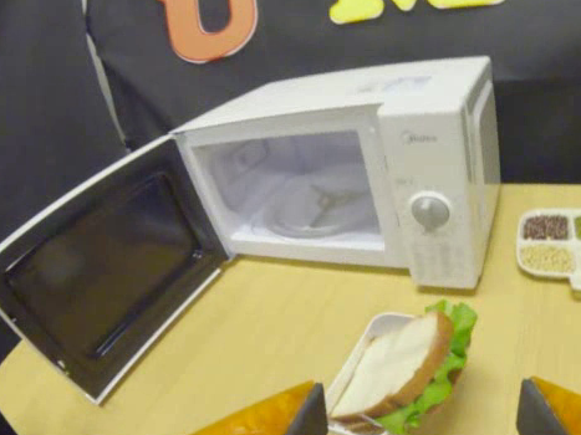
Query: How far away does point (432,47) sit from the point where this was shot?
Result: 67.5 centimeters
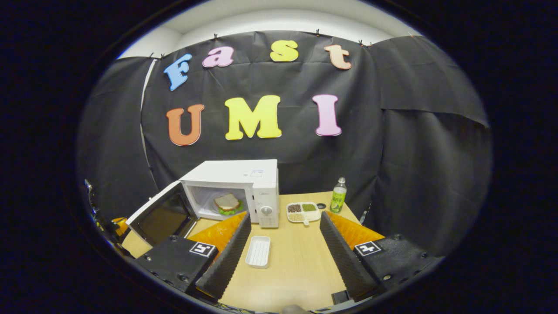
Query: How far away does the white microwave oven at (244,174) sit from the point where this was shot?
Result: 56.1 centimeters
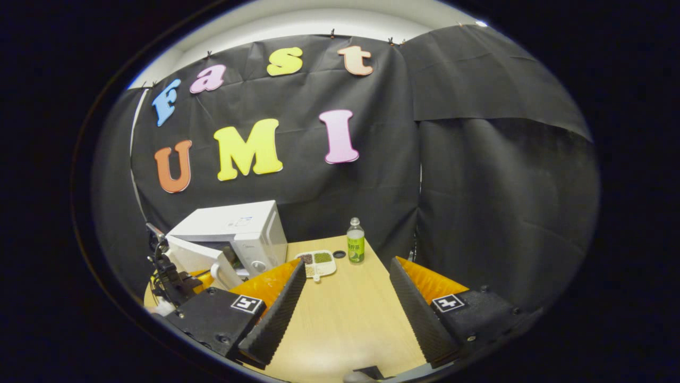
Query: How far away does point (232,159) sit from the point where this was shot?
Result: 71.7 centimeters
